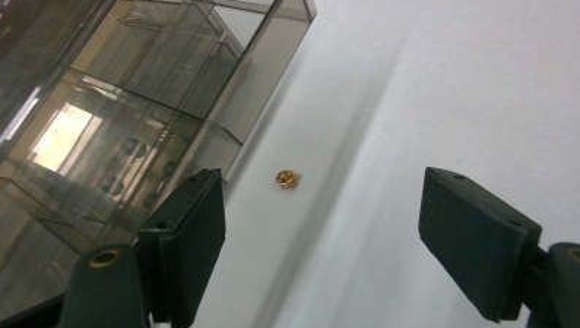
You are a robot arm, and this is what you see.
Q1. Tell me the distance from the viewpoint to the spot at [243, 299].
a. 117 mm b. 187 mm c. 298 mm
A1. b.

Q2. Depth of the spot at [428, 21] from the viewer?
a. 450 mm b. 101 mm c. 213 mm
A2. c.

Q3. What distance separates the spot at [199, 201] from the camera?
a. 130 mm b. 79 mm
A3. b.

Q4. The spot at [380, 19] and the spot at [126, 131]: which is further from the camera?
a. the spot at [380, 19] b. the spot at [126, 131]
A4. a.

Q5. how far away is the spot at [377, 261] from the camera in this shot
a. 168 mm b. 279 mm
A5. a.

Q6. How much distance separates the camera from the spot at [304, 312]?
a. 172 mm b. 55 mm c. 80 mm d. 117 mm
A6. a.

Q7. Estimate how far the spot at [428, 21] lies from the spot at [126, 131] in the physical scene.
a. 209 mm b. 141 mm c. 310 mm d. 460 mm
A7. a.

